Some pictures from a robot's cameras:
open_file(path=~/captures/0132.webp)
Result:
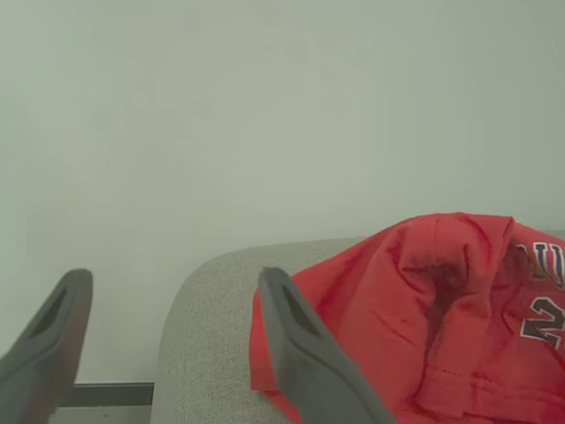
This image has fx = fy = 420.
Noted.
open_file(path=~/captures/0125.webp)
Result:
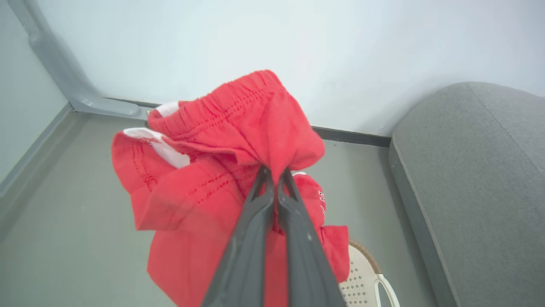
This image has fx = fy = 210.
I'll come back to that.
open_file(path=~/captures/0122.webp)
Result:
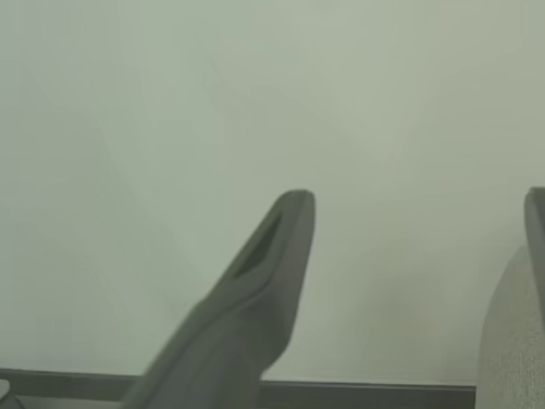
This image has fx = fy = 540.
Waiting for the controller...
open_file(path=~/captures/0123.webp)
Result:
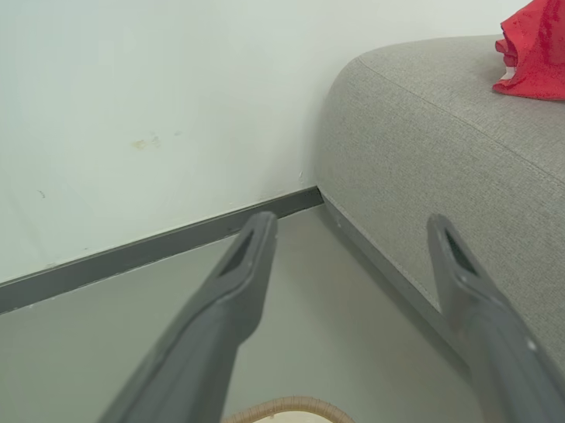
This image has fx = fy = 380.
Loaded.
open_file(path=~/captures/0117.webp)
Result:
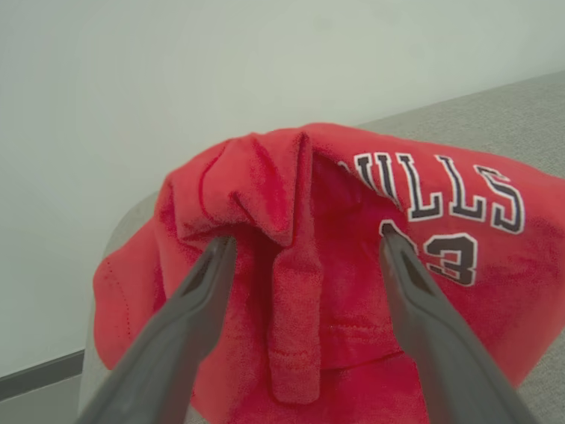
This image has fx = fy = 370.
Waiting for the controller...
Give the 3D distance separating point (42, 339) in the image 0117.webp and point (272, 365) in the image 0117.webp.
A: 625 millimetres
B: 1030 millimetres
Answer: A
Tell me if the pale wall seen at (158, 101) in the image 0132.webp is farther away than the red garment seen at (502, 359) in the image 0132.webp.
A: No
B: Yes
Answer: B
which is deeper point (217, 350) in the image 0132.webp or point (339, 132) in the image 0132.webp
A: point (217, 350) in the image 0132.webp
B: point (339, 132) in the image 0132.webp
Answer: B
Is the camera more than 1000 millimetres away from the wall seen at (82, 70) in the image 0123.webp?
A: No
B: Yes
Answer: A
